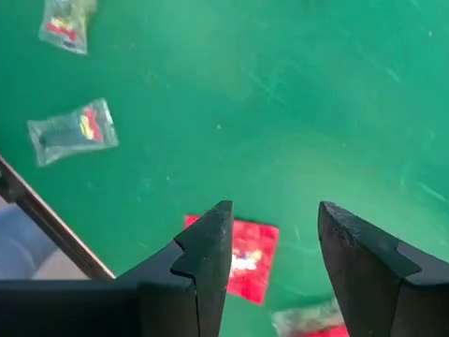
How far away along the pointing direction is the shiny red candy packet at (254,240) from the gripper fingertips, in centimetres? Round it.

13

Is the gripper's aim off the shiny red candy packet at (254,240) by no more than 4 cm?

Nope

